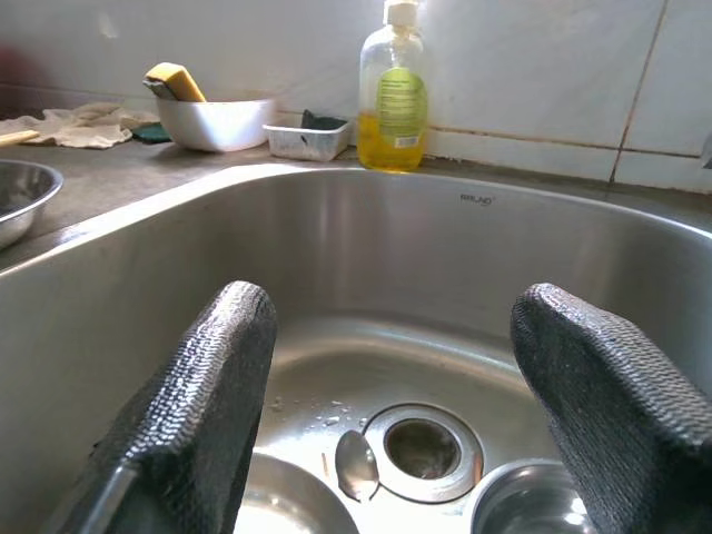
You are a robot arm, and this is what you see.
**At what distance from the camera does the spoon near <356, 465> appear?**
38.1 cm

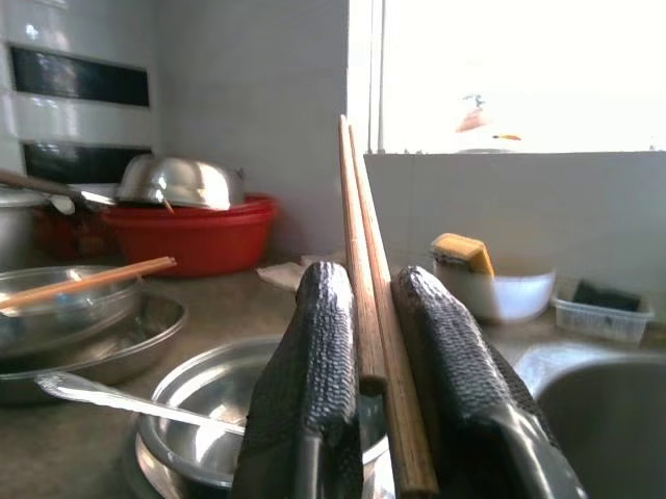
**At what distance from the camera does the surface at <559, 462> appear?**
5.4 cm

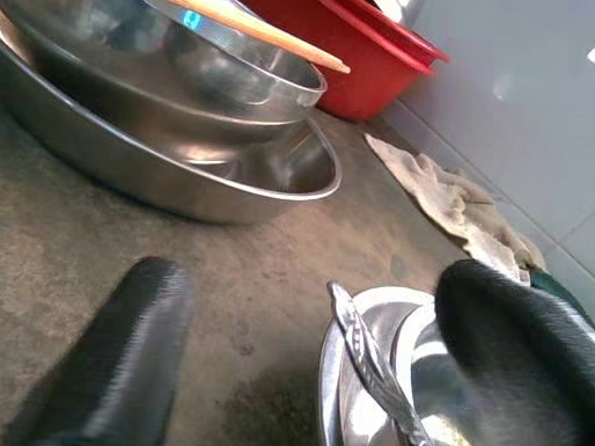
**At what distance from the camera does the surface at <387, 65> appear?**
46.2 cm

